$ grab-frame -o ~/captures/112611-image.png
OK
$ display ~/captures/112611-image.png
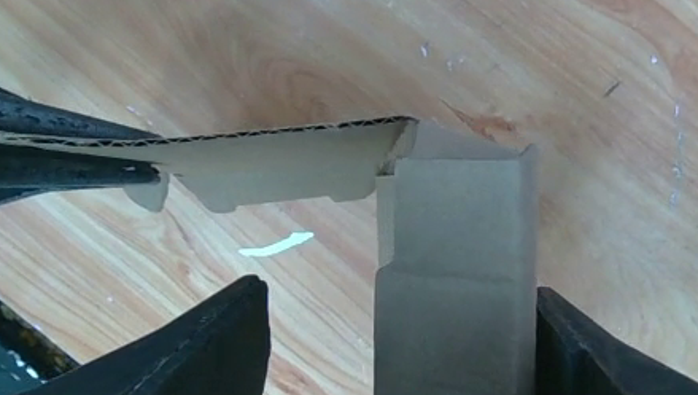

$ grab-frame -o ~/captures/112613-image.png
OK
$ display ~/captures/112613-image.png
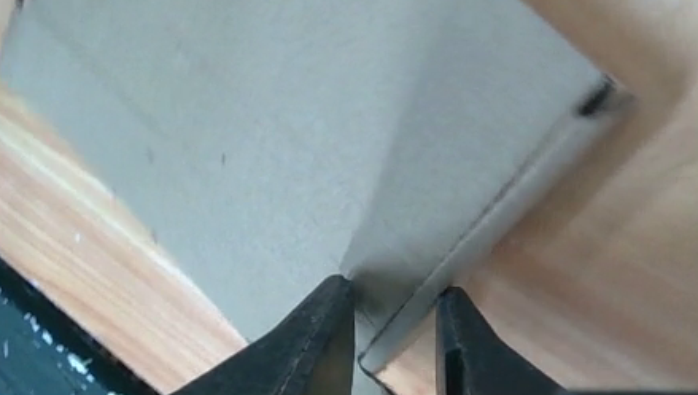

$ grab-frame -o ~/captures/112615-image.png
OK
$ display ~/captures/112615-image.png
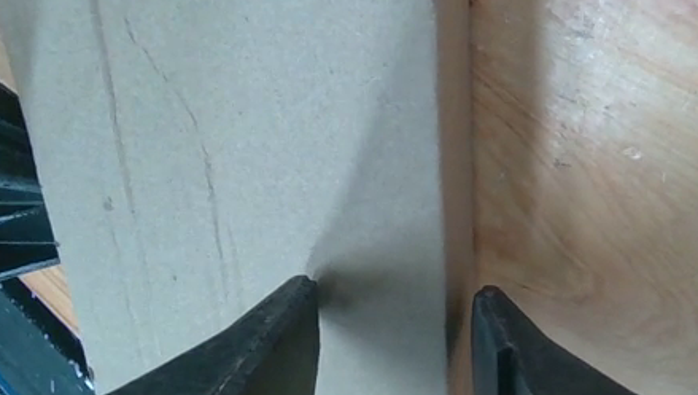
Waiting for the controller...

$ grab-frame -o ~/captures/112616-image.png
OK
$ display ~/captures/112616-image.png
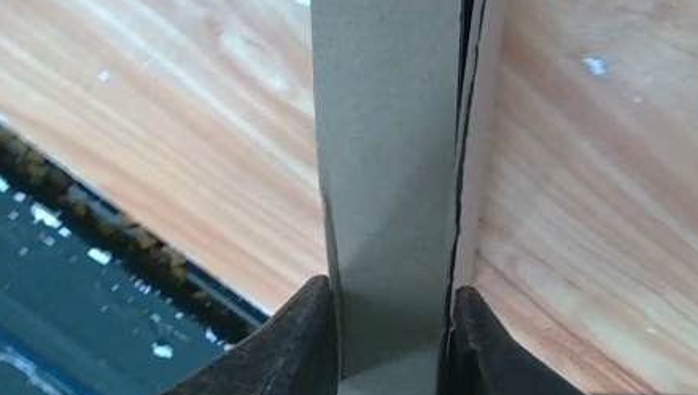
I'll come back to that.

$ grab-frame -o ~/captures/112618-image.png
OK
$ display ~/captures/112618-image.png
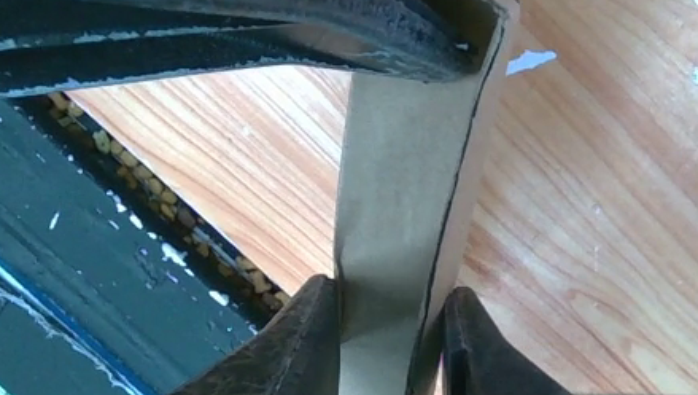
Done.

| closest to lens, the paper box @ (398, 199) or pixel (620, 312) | the paper box @ (398, 199) |
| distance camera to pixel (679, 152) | 0.186 meters |
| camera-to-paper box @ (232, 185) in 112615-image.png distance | 0.150 meters |
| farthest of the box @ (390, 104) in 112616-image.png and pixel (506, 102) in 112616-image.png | pixel (506, 102) in 112616-image.png |
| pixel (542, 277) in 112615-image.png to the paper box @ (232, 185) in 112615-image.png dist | 0.070 meters |
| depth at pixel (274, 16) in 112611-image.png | 0.268 meters |
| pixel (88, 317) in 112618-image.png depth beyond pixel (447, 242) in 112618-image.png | 0.153 meters |
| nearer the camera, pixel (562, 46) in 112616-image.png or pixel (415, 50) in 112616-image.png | pixel (415, 50) in 112616-image.png |
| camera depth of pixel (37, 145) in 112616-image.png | 0.240 meters |
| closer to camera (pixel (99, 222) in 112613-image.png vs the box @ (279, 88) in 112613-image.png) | the box @ (279, 88) in 112613-image.png |
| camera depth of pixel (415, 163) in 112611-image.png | 0.115 meters |
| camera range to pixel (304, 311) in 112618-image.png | 0.121 meters |
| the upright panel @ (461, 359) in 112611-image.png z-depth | 0.113 meters |
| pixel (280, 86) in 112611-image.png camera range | 0.273 meters |
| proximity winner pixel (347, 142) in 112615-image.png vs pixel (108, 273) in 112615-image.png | pixel (347, 142) in 112615-image.png |
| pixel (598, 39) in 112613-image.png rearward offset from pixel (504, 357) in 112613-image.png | 0.034 meters |
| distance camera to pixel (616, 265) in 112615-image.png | 0.135 meters |
